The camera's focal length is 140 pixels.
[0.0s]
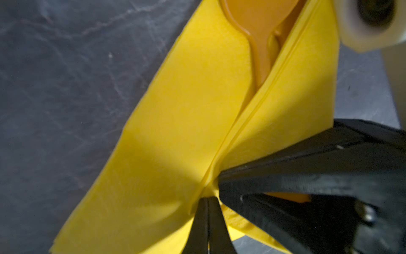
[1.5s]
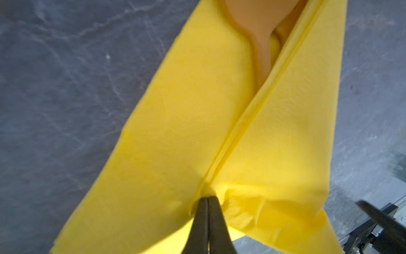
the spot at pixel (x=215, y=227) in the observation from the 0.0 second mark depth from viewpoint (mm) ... 66
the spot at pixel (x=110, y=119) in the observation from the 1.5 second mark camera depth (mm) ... 61
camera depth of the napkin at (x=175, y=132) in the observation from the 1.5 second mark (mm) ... 71
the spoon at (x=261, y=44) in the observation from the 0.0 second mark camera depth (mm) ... 69
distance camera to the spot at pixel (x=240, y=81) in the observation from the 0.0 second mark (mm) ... 74
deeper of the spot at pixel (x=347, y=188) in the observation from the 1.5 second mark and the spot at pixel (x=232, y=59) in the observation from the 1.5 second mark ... spot at pixel (x=347, y=188) in the observation from the 1.5 second mark
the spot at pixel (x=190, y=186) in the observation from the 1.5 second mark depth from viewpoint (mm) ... 83
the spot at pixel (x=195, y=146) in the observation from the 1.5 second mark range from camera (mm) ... 77
